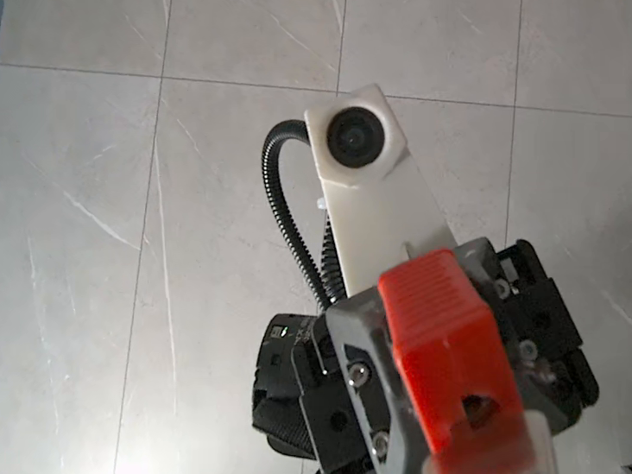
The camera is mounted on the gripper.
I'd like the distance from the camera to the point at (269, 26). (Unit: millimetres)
Roughly 851 mm
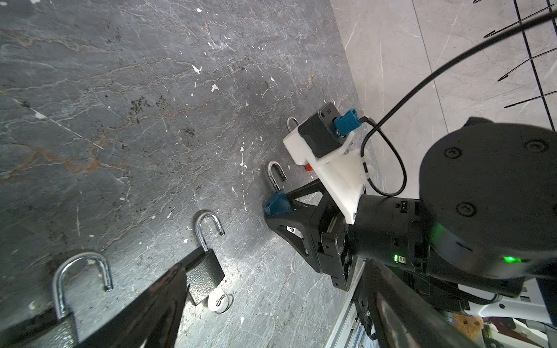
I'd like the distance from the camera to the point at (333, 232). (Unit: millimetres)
Roughly 163 mm
